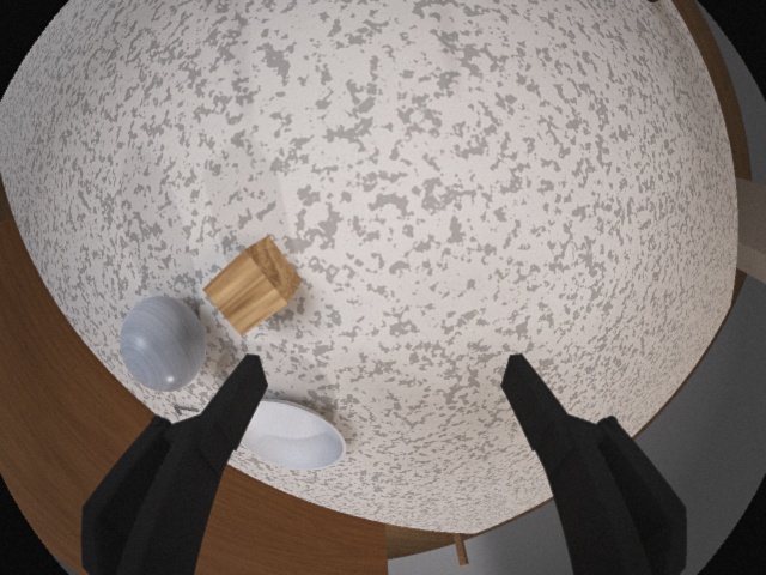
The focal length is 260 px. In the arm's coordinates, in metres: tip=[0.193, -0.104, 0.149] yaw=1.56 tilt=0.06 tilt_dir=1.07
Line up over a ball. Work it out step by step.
Ball: at (163, 343)
Spot straight below the gripper: (378, 305)
Offset right in the image ≈ -0.127 m
Offset up in the image ≈ 0.002 m
Image right, in the arm's axes = (cos(yaw), sin(yaw)) = (cos(1.56), sin(1.56)) = (0.011, 1.000)
Image up, in the arm's axes = (-sin(yaw), cos(yaw)) = (-1.000, 0.011)
Move = offset right · image right + offset up · image up = -0.127 · (0.011, 1.000) + 0.002 · (-1.000, 0.011) = (-0.003, -0.127) m
New position = tip + move = (0.193, -0.104) + (-0.003, -0.127) = (0.190, -0.231) m
Length of the move = √((-0.003)² + (-0.127)²) = 0.127 m
Lined up to begin with (within 0.02 m)? 0.127 ≥ 0.02, so no
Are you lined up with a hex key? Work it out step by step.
Hex key: at (187, 409)
Spot straight below the gripper: (378, 305)
Offset right in the image ≈ -0.202 m
Offset up in the image ≈ -0.120 m
Image right, in the arm's axes = (cos(yaw), sin(yaw)) = (cos(1.56), sin(1.56)) = (0.011, 1.000)
Image up, in the arm's axes = (-sin(yaw), cos(yaw)) = (-1.000, 0.011)
Move = offset right · image right + offset up · image up = -0.202 · (0.011, 1.000) + (-0.120) · (-1.000, 0.011) = (0.118, -0.203) m
New position = tip + move = (0.193, -0.104) + (0.118, -0.203) = (0.311, -0.307) m
Length of the move = √(0.118² + (-0.203)²) = 0.235 m
Lined up (within 0.02 m)? 0.235 ≥ 0.02, so no
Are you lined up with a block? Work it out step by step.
Block: at (254, 285)
Spot straight below the gripper: (378, 305)
Offset right in the image ≈ -0.064 m
Offset up in the image ≈ 0.028 m
Image right, in the arm's axes = (cos(yaw), sin(yaw)) = (cos(1.56), sin(1.56)) = (0.011, 1.000)
Image up, in the arm's axes = (-sin(yaw), cos(yaw)) = (-1.000, 0.011)
Move = offset right · image right + offset up · image up = -0.064 · (0.011, 1.000) + 0.028 · (-1.000, 0.011) = (-0.029, -0.064) m
New position = tip + move = (0.193, -0.104) + (-0.029, -0.064) = (0.164, -0.168) m
Length of the move = √((-0.029)² + (-0.064)²) = 0.070 m
Lined up (within 0.02 m)? 0.070 ≥ 0.02, so no
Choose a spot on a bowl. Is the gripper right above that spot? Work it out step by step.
Bowl: at (293, 436)
Spot straight below the gripper: (378, 305)
Offset right in the image ≈ -0.083 m
Offset up in the image ≈ -0.138 m
Image right, in the arm's axes = (cos(yaw), sin(yaw)) = (cos(1.56), sin(1.56)) = (0.011, 1.000)
Image up, in the arm's axes = (-sin(yaw), cos(yaw)) = (-1.000, 0.011)
Move = offset right · image right + offset up · image up = -0.083 · (0.011, 1.000) + (-0.138) · (-1.000, 0.011) = (0.137, -0.085) m
New position = tip + move = (0.193, -0.104) + (0.137, -0.085) = (0.330, -0.189) m
Length of the move = √(0.137² + (-0.085)²) = 0.161 m
Lined up (within 0.02 m)? 0.161 ≥ 0.02, so no
